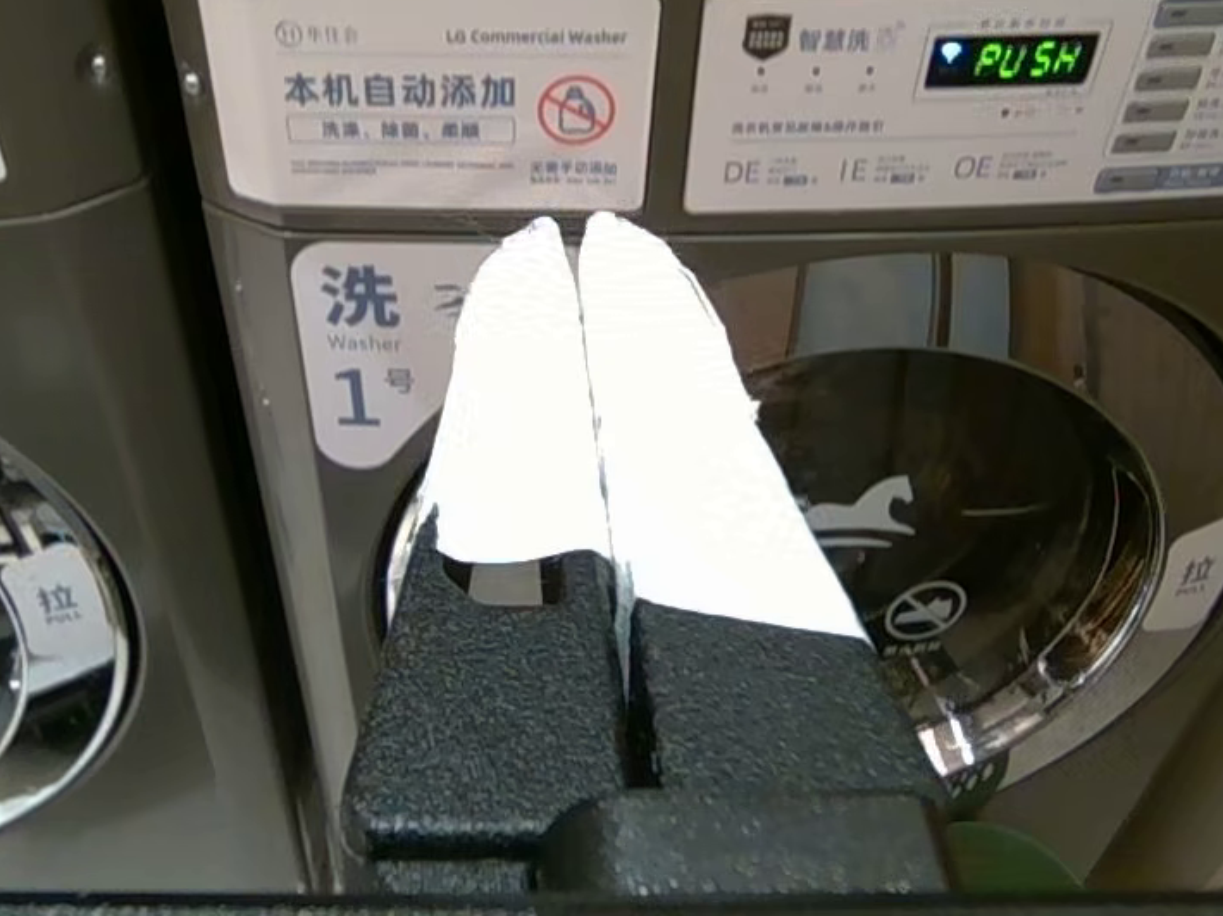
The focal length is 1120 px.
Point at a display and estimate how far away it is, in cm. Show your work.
Position in the image: (994, 57)
Endpoints: (928, 63), (1093, 56)
Span in the image = √((1093 − 928)² + (63 − 56)²) = 165 px
Real span ≈ 7.0 cm
Depth = focal length × real span ÷ span in the image = 1120 × 7.0 ÷ 165 = 47.5 cm
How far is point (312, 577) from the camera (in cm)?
67.7
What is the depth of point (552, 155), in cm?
48.5
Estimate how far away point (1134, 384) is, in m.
0.593
